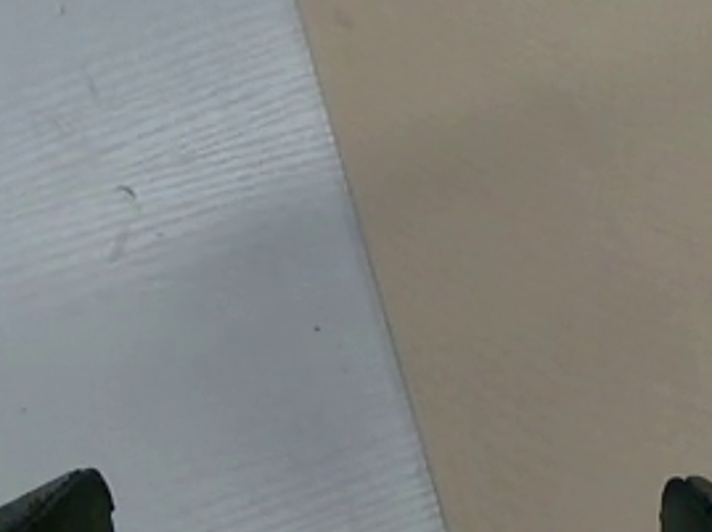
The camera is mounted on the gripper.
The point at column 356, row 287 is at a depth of 12.8 inches.
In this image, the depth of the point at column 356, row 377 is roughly 12.8 inches.
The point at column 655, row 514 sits 13.2 inches from the camera.
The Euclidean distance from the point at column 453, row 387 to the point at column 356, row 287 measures 1.7 inches.
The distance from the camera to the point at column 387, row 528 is 13.0 inches.
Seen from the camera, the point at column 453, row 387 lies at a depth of 12.9 inches.
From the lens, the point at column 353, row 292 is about 12.8 inches away.
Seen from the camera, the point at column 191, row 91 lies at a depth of 12.5 inches.
